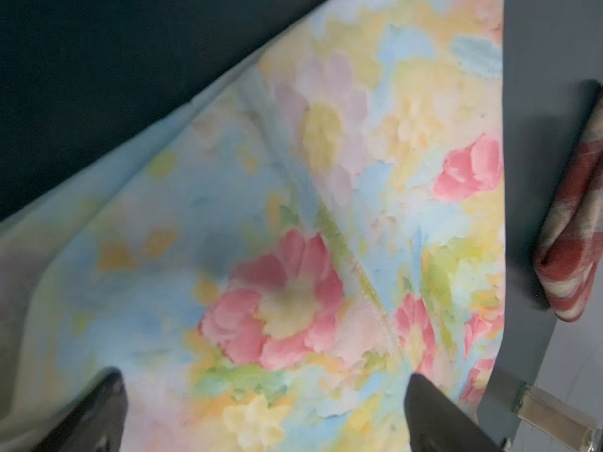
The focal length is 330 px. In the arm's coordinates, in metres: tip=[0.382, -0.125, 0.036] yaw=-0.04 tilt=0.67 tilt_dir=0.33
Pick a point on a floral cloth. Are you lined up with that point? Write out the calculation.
Floral cloth: at (281, 231)
Going straight down, the gripper lands at: (234, 372)
Gap right in the picture ~ 0.021 m
Gap up in the picture ~ 0.039 m
Picture right, in the arm's axes = (cos(yaw), sin(yaw)) = (cos(-0.04), sin(-0.04)) = (0.999, -0.040)
Picture up, in the arm's axes = (-sin(yaw), cos(yaw)) = (0.040, 0.999)
Move = gap right * picture right + gap up * picture up = 0.021 * (0.999, -0.040) + 0.039 * (0.040, 0.999) = (0.023, 0.038) m
Goal = tip + move = (0.382, -0.125) + (0.023, 0.038) = (0.405, -0.087) m
Distance to move = sqrt(0.023**2 + 0.038**2) = 0.044 m
Lined up (within 0.02 m)? 0.044 >= 0.02, so no
